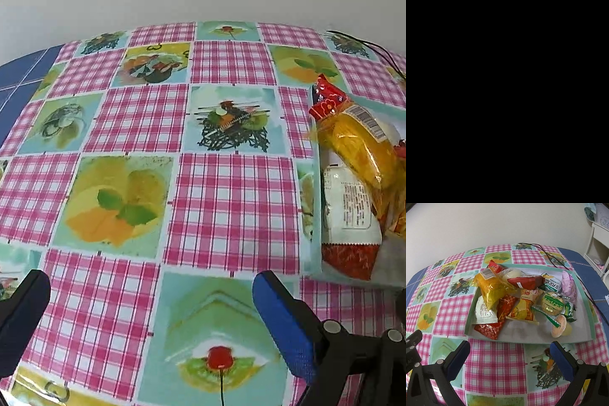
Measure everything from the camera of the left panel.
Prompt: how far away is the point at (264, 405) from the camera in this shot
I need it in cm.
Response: 15.1 cm

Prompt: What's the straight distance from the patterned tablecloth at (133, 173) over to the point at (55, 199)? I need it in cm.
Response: 9.7 cm

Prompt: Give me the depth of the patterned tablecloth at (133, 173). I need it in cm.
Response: 26.8 cm

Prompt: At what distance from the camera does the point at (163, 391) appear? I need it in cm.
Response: 16.2 cm

